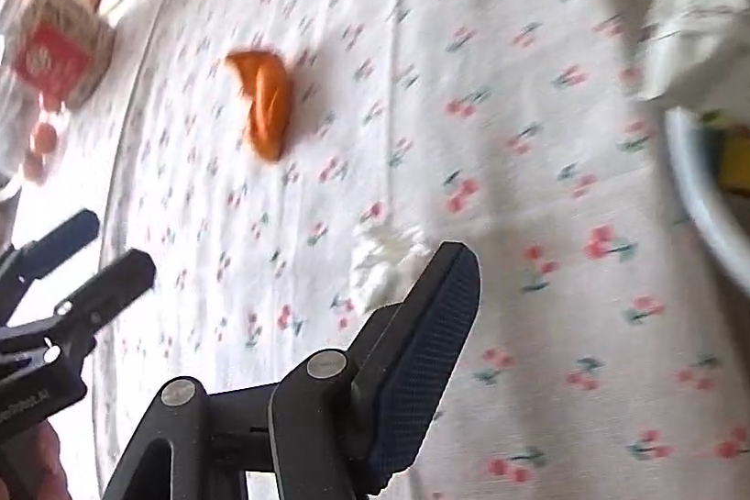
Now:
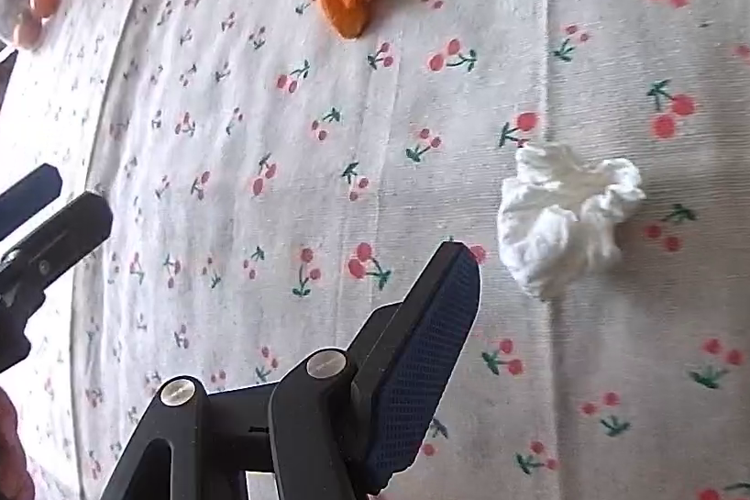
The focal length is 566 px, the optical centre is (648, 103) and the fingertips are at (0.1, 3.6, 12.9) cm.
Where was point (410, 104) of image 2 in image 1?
[309, 206]
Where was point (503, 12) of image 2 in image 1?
[362, 135]
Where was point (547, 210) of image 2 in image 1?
[376, 267]
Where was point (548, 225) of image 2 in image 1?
[375, 276]
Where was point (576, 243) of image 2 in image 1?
[390, 286]
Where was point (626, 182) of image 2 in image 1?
[418, 244]
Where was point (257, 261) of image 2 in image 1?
[222, 327]
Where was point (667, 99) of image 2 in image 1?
[458, 184]
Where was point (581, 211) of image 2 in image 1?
[397, 266]
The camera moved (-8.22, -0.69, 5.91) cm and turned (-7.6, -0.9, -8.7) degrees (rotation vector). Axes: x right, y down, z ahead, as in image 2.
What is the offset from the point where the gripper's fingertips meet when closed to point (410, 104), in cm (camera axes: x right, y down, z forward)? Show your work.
Same point in image 1: (309, 206)
Lens distortion: too large to triangulate
Depth ≈ 18.3 cm
Right of the camera ≈ -8.2 cm
Down from the camera ≈ 0.0 cm
Offset = (right, down, depth) − fingertips = (-8.2, 0.0, 18.3) − (0.1, 3.6, 12.9) = (-8.3, -3.6, 5.4) cm
Between the fingers? no
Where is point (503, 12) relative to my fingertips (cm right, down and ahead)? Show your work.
Same point in image 1: (362, 135)
Lens distortion: too large to triangulate
Depth ≈ 19.0 cm
Right of the camera ≈ -5.0 cm
Down from the camera ≈ -3.2 cm
Offset = (right, down, depth) − fingertips = (-5.0, -3.2, 19.0) − (0.1, 3.6, 12.9) = (-5.1, -6.8, 6.1) cm
Between the fingers? no
